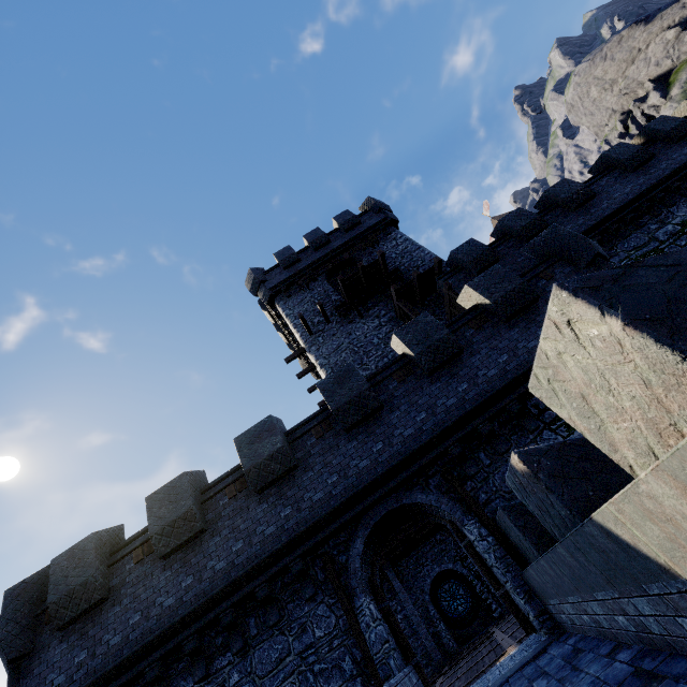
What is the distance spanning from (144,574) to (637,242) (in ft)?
72.4

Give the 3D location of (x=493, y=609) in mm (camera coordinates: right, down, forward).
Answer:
(8957, 15892, 20547)

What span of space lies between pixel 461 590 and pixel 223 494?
2056 cm

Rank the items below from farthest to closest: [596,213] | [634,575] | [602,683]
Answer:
[596,213] → [602,683] → [634,575]

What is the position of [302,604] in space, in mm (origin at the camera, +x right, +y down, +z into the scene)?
(-996, 6302, 8281)

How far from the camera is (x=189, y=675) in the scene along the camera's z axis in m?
8.08

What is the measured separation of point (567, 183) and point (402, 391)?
49.4 ft

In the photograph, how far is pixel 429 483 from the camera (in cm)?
908

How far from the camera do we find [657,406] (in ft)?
6.48

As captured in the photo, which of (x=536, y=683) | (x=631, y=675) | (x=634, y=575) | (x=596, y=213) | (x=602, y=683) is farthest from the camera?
(x=596, y=213)

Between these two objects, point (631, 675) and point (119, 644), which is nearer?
point (631, 675)

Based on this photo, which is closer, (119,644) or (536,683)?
(536,683)

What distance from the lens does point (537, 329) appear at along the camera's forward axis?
33.9ft

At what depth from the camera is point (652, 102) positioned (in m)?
69.6

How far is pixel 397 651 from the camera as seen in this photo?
764 cm

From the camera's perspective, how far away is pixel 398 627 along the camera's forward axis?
8195mm

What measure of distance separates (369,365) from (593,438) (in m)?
14.8

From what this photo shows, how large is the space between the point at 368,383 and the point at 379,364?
7151 mm

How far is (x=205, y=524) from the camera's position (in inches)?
377

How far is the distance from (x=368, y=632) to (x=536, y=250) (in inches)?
491

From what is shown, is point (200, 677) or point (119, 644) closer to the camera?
point (200, 677)

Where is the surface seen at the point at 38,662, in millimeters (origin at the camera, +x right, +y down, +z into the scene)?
(-7779, 8135, 8750)

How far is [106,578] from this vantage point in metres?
9.46
